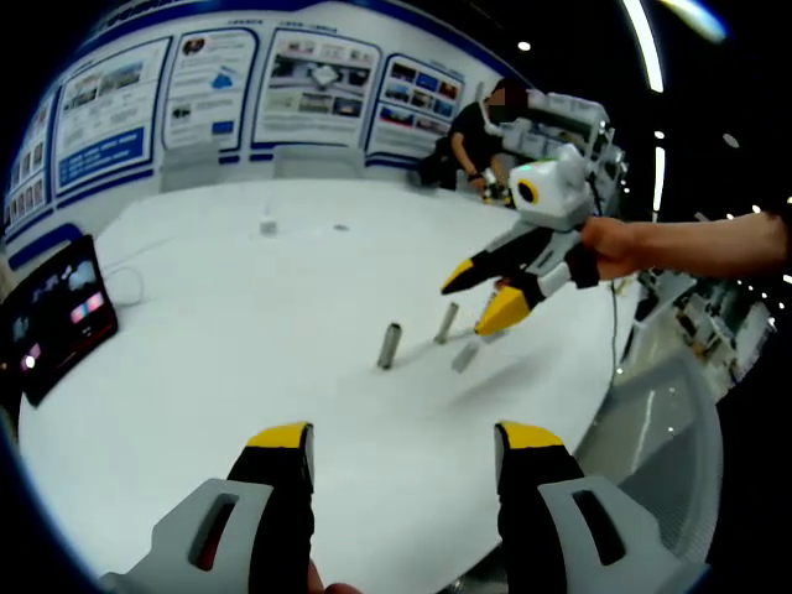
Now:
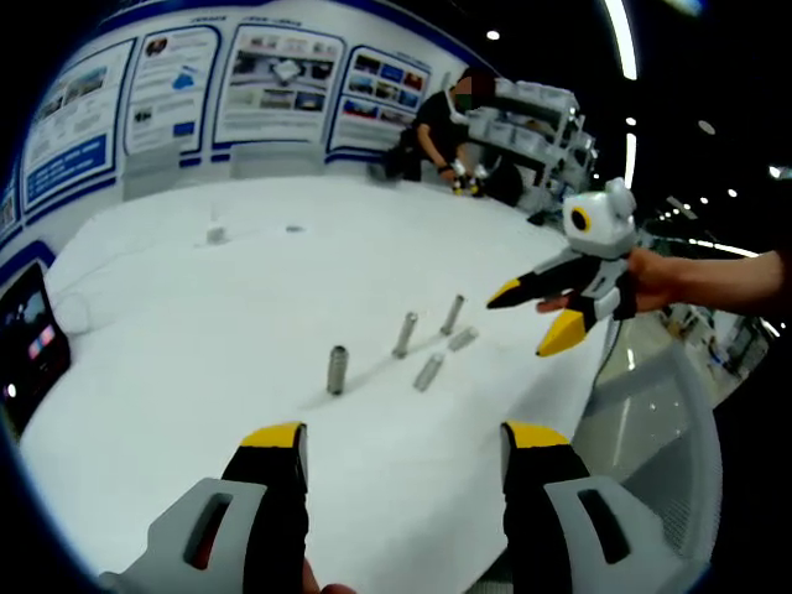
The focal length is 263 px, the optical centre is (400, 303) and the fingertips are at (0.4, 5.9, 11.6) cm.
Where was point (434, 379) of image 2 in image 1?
[470, 363]
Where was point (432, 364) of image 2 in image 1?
[467, 352]
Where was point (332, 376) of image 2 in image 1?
[384, 351]
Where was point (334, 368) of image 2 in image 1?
[388, 343]
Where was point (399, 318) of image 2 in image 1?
[439, 311]
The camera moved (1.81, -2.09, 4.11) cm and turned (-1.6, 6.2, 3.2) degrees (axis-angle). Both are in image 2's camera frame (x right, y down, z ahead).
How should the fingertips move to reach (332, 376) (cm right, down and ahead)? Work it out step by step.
In image 1: (384, 351)
Lens distortion: too large to triangulate
Estimated depth ≈ 21.8 cm
Right of the camera ≈ -5.9 cm
Down from the camera ≈ 6.4 cm
Offset = (right, down, depth) - fingertips = (-5.9, 6.4, 21.8) - (0.4, 5.9, 11.6) = (-6.3, 0.5, 10.2) cm
Between the fingers? no
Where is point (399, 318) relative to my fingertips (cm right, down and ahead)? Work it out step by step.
In image 1: (439, 311)
Lens distortion: small
With the camera's turn undone = (439, 311) rotated by (1.6, -6.2, -3.2) degrees = (410, 302)
Parallax in y = 302 - 318 = -16 px
Pixels from centre = 302 - 303 = -1 px
Depth = (focal length × move down - pixels from centre × move ahead) / parallax = (263 × (-2.09) - (-1) × 4.11) / (-16) = (-549.67 - (-4.11)) / (-16) = -545.56 / (-16) = 34.1 cm
Right of the camera = (x - centre x) × depth / focal length = (399 - 400) × 34.1 / 263 = -0.1 cm
Down from the camera = (y - centre y) × depth / focal length = (318 - 303) × 34.1 / 263 = 1.9 cm
Offset = (right, down, depth) - fingertips = (-0.1, 1.9, 34.1) - (0.4, 5.9, 11.6) = (-0.5, -4.0, 22.5) cm
Between the fingers? no
